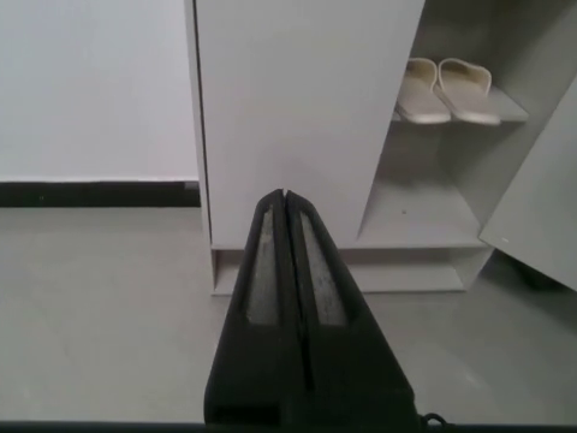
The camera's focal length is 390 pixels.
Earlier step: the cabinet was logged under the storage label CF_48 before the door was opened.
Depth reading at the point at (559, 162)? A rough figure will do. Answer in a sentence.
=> The point at (559, 162) appears at a camera distance of 590 mm.
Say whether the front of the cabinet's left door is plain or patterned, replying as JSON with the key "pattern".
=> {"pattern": "plain"}
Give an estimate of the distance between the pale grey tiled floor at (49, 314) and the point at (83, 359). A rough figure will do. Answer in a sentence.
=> The distance from the pale grey tiled floor at (49, 314) to the point at (83, 359) is 123 mm.
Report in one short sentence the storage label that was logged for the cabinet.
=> The cabinet was logged under the label CF_48.
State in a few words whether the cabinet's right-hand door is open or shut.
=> Open
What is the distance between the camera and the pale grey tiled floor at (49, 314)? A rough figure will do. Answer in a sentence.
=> The pale grey tiled floor at (49, 314) lies at roughly 692 mm from the camera.
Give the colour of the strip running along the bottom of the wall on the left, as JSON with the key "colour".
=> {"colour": "black"}
